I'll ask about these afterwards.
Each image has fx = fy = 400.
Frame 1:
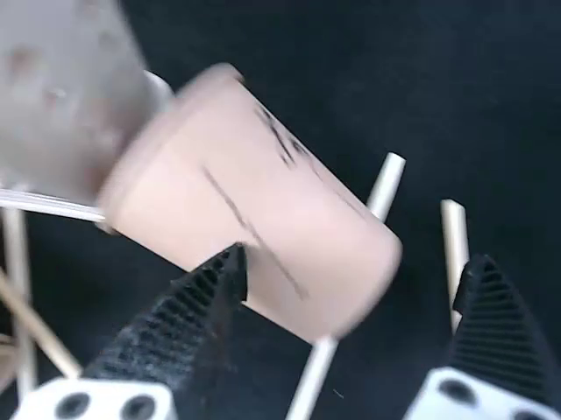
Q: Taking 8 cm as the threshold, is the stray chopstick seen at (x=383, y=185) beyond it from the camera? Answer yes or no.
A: yes
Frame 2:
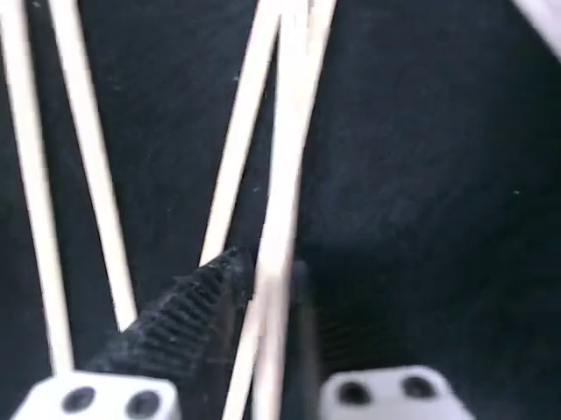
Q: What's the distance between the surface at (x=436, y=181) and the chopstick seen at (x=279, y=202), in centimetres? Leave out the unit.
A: 4.4
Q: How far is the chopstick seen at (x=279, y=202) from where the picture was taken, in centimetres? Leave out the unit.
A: 11.6
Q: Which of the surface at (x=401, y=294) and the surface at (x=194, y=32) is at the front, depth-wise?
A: surface at (x=194, y=32)
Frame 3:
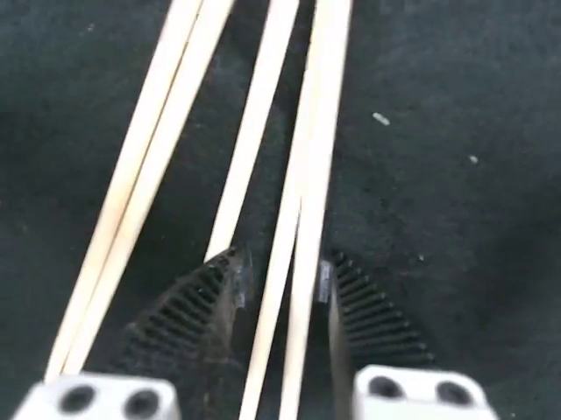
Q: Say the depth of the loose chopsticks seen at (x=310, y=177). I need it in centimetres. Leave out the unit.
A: 11.7
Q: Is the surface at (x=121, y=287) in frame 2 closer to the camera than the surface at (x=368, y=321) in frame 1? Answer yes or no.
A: yes
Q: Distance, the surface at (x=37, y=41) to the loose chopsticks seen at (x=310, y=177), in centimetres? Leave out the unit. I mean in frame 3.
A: 8.2
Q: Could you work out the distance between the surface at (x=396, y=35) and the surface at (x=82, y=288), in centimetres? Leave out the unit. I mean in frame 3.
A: 12.4
